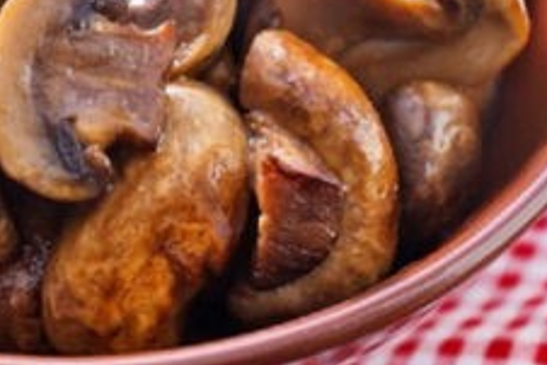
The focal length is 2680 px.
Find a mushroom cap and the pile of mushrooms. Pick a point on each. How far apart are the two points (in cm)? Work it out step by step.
Mushroom cap: at (342, 155), depth ≈ 36.3 cm
Pile of mushrooms: at (105, 18), depth ≈ 36.7 cm
Difference across the image ≈ 3.7 cm
Depth difference = 36.7 − 36.3 = 0.4 cm
Total distance = √(difference across the image² + depth difference²) = √(3.7² + 0.4²) = 3.7 cm
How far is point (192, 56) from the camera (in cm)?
36.8
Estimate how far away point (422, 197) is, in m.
0.37
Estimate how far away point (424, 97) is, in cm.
37.8
